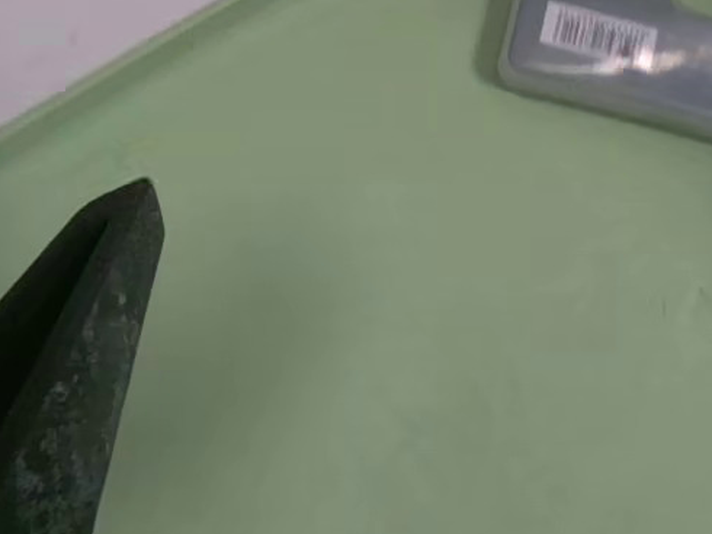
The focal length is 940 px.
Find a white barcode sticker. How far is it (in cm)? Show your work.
Location: (583, 29)
Endpoints: (542, 21), (652, 46)
Apparent size = √((652 − 542)² + (46 − 21)²) = 113 px
True size ≈ 3.4 cm
Depth = focal length × true size / apparent size = 940 × 3.4 / 113 = 28.3 cm
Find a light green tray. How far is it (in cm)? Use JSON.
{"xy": [531, 501], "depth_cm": 27.3}
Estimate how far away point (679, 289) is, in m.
0.28
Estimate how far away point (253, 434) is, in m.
0.27
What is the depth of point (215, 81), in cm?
28.1
